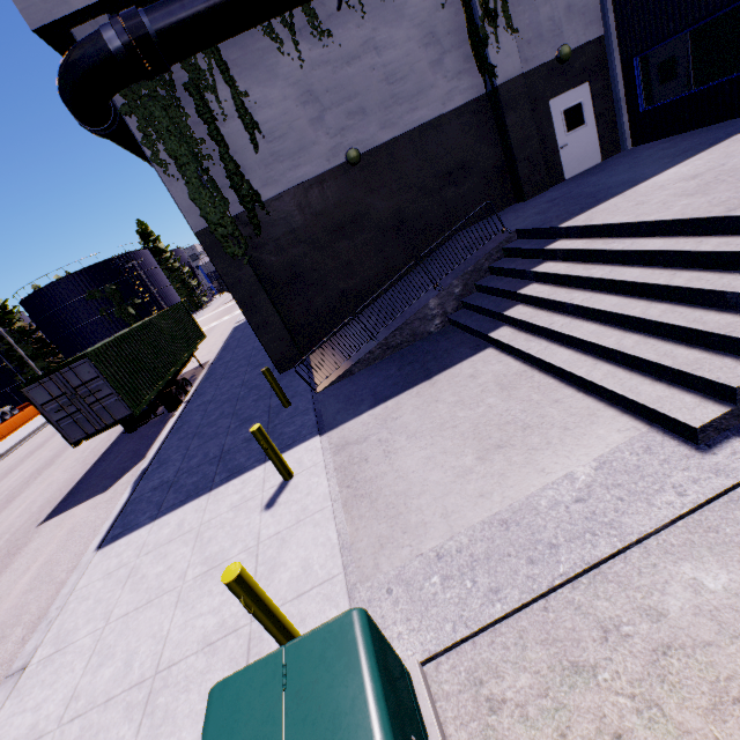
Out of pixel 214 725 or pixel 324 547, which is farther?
pixel 324 547

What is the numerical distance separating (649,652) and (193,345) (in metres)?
20.6

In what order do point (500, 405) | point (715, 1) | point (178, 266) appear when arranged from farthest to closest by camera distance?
point (178, 266), point (715, 1), point (500, 405)

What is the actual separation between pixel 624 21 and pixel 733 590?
50.3 ft

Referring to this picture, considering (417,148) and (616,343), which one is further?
(417,148)

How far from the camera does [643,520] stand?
3580mm

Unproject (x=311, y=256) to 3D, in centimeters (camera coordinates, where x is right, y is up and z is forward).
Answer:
(-190, 370, 1202)

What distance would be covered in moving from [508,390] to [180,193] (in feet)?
33.1

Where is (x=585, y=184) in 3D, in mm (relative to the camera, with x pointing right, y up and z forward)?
(6215, 5349, 10664)

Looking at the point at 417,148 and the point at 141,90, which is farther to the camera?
the point at 417,148

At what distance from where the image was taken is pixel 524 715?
111 inches

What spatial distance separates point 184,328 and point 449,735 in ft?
66.2

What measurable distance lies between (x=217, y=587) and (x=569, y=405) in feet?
18.4

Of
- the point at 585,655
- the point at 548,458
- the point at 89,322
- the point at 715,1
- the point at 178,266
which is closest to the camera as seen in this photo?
the point at 585,655

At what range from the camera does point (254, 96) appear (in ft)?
34.0

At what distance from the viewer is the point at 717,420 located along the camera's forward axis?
3.93 metres

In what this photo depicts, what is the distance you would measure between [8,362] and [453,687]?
222ft

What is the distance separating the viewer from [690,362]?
173 inches

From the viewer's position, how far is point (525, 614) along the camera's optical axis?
3398mm

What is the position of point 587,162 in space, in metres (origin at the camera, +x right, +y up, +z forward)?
(7.51, 7.15, 12.75)

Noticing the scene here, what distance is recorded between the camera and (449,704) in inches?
121

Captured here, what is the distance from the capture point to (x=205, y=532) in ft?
21.1

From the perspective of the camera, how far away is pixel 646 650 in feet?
9.32
